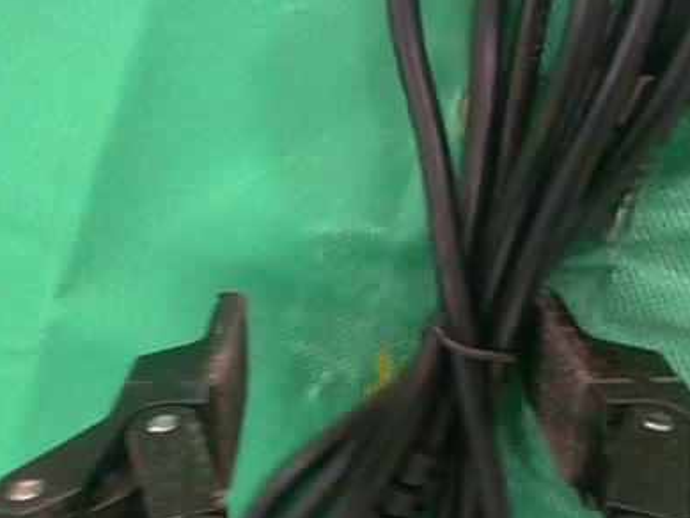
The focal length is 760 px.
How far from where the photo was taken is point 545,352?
0.464 feet

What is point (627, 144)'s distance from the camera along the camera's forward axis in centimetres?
13.4

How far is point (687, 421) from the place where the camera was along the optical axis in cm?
11.3

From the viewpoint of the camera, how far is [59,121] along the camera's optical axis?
0.18 m

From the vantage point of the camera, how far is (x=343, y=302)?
0.17m

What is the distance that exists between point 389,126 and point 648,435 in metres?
0.09

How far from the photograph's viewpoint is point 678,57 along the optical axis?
12.4cm

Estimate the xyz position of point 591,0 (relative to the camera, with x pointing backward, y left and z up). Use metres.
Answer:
(-0.127, -0.040, 0.041)

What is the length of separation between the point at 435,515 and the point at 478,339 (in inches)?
1.52

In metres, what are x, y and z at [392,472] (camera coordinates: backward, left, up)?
(-0.152, -0.010, -0.044)

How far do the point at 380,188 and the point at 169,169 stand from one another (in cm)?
5.2

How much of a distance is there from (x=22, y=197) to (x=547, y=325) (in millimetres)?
132

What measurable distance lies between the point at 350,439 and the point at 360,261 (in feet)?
0.13

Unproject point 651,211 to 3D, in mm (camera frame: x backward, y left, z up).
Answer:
(-155, -61, 9)

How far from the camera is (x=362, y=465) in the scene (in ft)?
0.51

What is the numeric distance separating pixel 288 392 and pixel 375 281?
0.119 ft

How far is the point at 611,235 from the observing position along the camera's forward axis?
0.517ft

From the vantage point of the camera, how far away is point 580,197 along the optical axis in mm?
140
